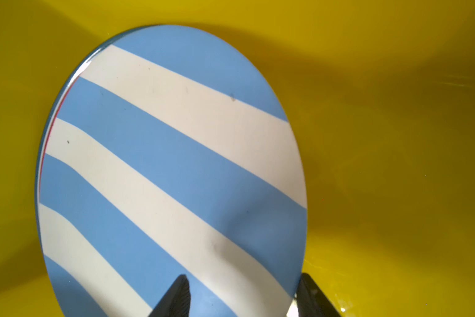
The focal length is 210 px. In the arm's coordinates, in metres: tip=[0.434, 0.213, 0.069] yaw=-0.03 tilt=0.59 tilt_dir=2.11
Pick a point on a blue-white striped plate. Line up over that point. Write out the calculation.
Blue-white striped plate: pixel (171, 189)
Going straight down, the gripper lands at: (245, 277)
Gap right in the image ≈ -0.049 m
Gap up in the image ≈ 0.040 m
Image right, in the arm's axes = (cos(yaw), sin(yaw)) = (cos(-0.03), sin(-0.03)) = (1.000, -0.030)
Image up, in the arm's axes = (-sin(yaw), cos(yaw)) = (0.030, 1.000)
Move = gap right × image right + gap up × image up = -0.049 × (1.000, -0.030) + 0.040 × (0.030, 1.000) = (-0.048, 0.041) m
Target = tip + move = (0.434, 0.213) + (-0.048, 0.041) = (0.386, 0.254) m
Distance to move = √((-0.048)² + 0.041²) = 0.063 m
Lined up to begin with (within 0.02 m)? 0.063 ≥ 0.02, so no
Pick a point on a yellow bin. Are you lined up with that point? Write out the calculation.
Yellow bin: pixel (444, 274)
Going straight down, the gripper lands at: (245, 277)
Gap right in the image ≈ 0.098 m
Gap up in the image ≈ -0.002 m
Image right, in the arm's axes = (cos(yaw), sin(yaw)) = (cos(-0.03), sin(-0.03)) = (1.000, -0.030)
Image up, in the arm's axes = (-sin(yaw), cos(yaw)) = (0.030, 1.000)
Move = gap right × image right + gap up × image up = 0.098 × (1.000, -0.030) + (-0.002) × (0.030, 1.000) = (0.098, -0.005) m
Target = tip + move = (0.434, 0.213) + (0.098, -0.005) = (0.532, 0.208) m
Distance to move = √(0.098² + (-0.005)²) = 0.098 m
Lined up (within 0.02 m)? 0.098 ≥ 0.02, so no
